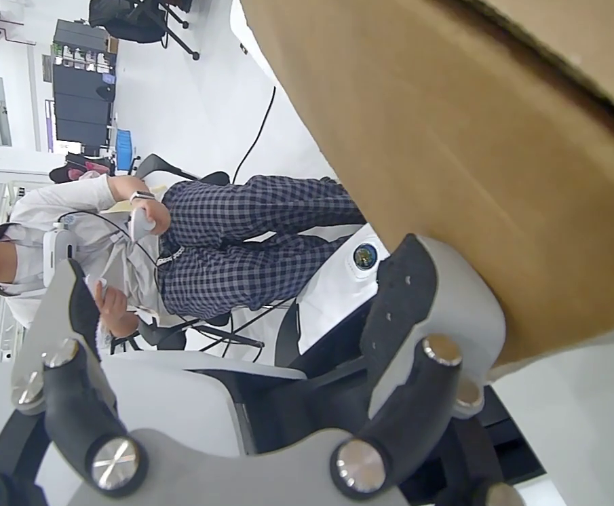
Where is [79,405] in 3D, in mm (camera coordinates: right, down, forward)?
(-48, 33, 61)

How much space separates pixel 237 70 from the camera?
168.1 centimetres

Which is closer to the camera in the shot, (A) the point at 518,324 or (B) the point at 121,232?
(A) the point at 518,324

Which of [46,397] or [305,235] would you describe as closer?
[46,397]

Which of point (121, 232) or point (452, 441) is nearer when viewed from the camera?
point (452, 441)

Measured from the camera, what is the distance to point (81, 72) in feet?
12.530

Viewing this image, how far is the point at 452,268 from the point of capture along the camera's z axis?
0.087m

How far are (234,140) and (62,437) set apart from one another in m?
1.837

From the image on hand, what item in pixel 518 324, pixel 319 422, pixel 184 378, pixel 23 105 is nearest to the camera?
pixel 518 324

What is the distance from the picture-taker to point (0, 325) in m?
3.479

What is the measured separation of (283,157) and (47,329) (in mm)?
1366

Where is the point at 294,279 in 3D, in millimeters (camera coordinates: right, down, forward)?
(-34, 62, 766)

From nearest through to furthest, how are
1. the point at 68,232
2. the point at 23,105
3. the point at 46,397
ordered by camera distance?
the point at 46,397 < the point at 68,232 < the point at 23,105

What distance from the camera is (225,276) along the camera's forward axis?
2.431ft

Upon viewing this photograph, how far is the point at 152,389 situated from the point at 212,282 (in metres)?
0.485

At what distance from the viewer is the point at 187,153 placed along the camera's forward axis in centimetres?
231.7

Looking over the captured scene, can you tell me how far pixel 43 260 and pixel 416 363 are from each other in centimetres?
97.7

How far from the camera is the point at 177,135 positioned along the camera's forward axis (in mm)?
2506

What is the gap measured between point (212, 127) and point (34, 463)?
214.7 cm

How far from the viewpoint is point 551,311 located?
74mm

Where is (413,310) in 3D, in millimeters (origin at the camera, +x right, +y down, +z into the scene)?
(27, 15, 87)

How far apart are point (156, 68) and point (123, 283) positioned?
9.817 ft

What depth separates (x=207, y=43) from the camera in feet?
6.499
